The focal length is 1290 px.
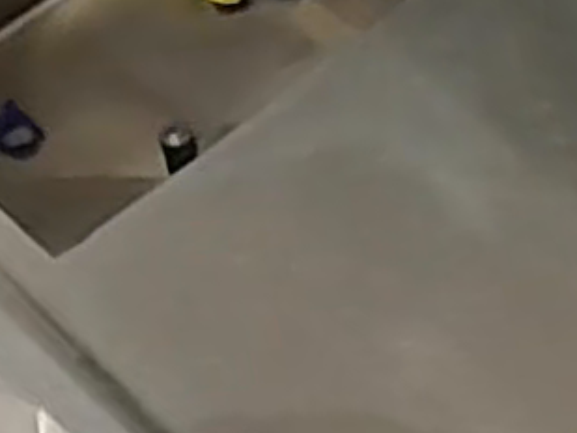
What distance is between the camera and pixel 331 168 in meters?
0.653

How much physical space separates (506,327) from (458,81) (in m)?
0.146

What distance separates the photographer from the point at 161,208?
2.080ft

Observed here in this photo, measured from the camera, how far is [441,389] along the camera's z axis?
58.7 cm

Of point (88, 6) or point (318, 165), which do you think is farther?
point (88, 6)

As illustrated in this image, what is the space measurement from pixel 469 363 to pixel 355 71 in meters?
0.180

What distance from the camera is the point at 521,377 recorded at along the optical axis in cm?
58.3

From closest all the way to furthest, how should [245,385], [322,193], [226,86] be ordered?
[245,385]
[322,193]
[226,86]

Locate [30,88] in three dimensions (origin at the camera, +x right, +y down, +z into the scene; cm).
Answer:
(-23.5, -11.7, 122.2)

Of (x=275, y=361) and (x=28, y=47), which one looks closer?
(x=275, y=361)

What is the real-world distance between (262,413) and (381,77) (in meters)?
0.203

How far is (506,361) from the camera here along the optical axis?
589 millimetres

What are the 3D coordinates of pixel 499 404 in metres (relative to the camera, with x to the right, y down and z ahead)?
(0.095, 0.085, 0.578)

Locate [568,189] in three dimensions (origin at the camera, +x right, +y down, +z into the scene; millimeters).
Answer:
(138, -13, 629)

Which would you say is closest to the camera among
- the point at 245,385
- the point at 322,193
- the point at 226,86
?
the point at 245,385

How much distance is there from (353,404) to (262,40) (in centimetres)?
66.7

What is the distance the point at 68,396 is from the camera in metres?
0.565

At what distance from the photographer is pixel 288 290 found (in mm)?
615

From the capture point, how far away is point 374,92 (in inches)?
26.70

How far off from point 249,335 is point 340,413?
0.185 feet

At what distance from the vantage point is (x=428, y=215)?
636 millimetres

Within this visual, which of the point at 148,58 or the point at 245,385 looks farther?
the point at 148,58

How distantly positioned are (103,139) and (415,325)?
64.9 centimetres
